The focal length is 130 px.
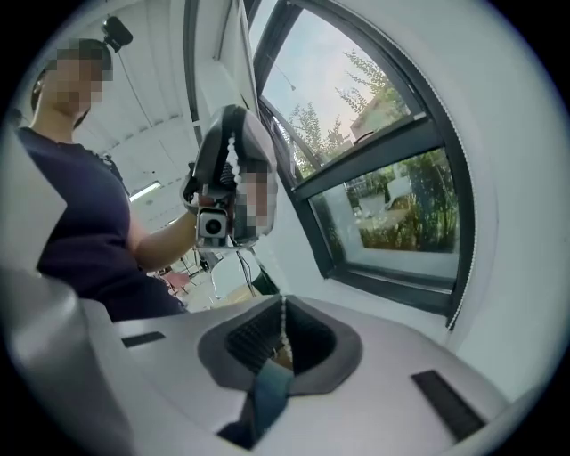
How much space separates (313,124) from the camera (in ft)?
2.105

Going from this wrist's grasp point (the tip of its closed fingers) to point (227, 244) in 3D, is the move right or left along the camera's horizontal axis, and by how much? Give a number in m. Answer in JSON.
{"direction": "left", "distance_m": 0.068}

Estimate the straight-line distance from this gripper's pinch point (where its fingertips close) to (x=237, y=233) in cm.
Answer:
7.9

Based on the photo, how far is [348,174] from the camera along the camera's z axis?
1.508ft

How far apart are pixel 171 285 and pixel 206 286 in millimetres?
1076

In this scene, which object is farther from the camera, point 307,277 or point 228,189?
point 307,277

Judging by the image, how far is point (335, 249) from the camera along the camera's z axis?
92.3cm

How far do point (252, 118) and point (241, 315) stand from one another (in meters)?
0.132

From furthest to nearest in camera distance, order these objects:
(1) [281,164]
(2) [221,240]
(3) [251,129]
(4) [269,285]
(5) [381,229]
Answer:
(4) [269,285], (1) [281,164], (5) [381,229], (2) [221,240], (3) [251,129]

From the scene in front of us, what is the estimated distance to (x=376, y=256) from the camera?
0.713 meters

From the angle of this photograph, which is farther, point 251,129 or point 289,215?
point 289,215

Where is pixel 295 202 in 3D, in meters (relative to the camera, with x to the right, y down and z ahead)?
(0.053, -0.167, 0.807)

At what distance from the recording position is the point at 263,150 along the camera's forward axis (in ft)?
0.319

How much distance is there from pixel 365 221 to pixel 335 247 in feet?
0.991

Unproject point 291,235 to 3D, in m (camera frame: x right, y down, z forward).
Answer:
(0.030, 0.033, 0.791)

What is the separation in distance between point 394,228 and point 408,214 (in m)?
0.109

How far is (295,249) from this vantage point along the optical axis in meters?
0.797

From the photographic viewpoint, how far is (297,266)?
0.801 metres

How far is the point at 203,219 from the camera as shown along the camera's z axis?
140mm

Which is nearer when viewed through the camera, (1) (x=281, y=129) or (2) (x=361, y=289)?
(2) (x=361, y=289)

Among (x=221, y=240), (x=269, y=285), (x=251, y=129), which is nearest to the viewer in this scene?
(x=251, y=129)

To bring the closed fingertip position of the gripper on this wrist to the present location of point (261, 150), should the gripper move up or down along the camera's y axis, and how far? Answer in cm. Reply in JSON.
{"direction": "up", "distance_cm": 11.7}

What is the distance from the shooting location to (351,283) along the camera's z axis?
0.716 meters

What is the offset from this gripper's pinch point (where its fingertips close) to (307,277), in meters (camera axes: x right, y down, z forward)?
(0.142, 0.251, 0.721)

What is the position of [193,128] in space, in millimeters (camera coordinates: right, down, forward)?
(-1337, -1462, 1430)

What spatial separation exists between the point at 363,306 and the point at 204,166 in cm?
76.7

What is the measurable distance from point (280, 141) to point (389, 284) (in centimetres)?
103.0
